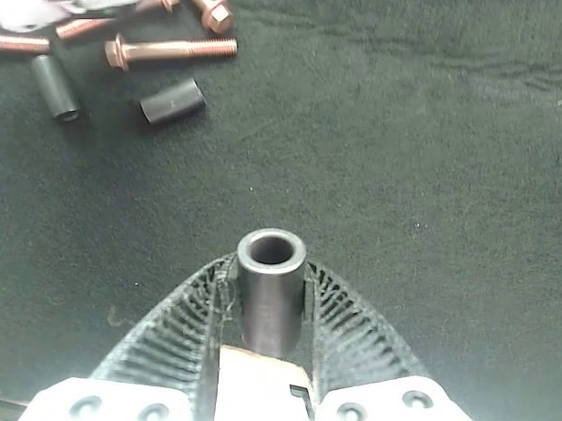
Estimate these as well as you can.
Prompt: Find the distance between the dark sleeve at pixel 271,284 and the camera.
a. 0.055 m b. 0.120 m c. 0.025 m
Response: b

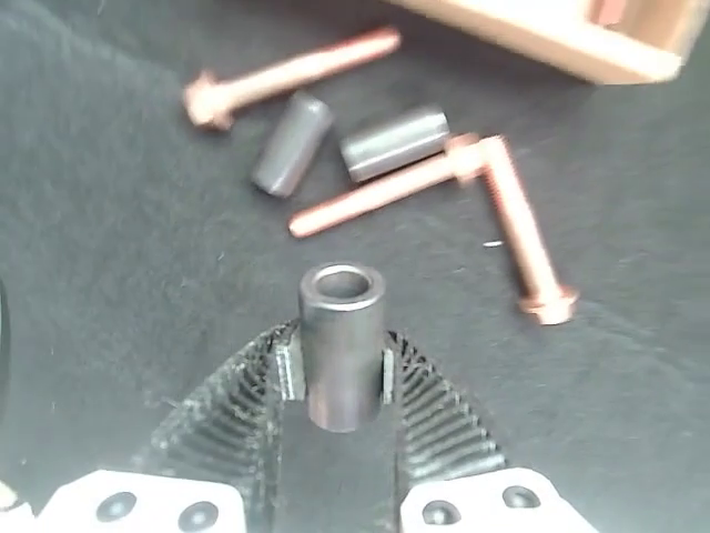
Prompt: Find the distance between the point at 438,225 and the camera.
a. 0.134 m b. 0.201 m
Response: b

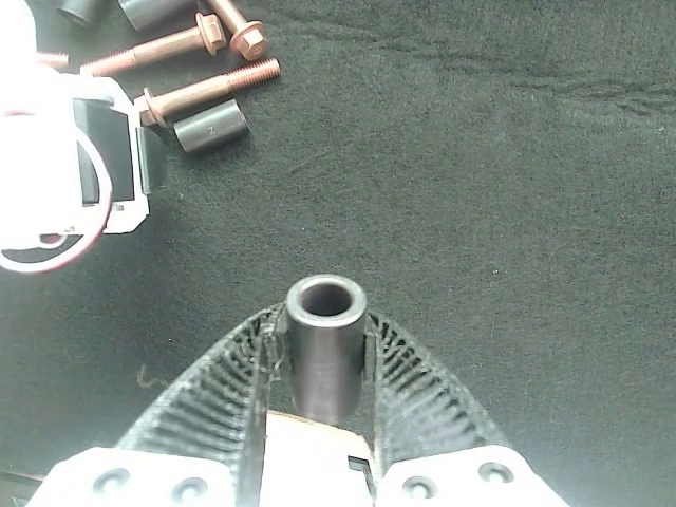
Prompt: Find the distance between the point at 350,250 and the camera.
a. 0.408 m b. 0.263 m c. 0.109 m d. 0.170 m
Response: b

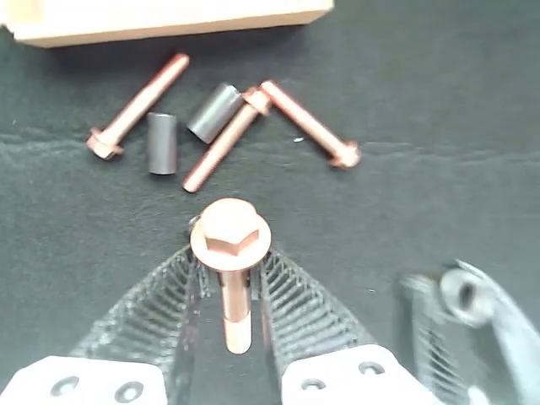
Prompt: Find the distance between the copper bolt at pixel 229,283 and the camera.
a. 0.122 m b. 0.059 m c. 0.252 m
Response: a

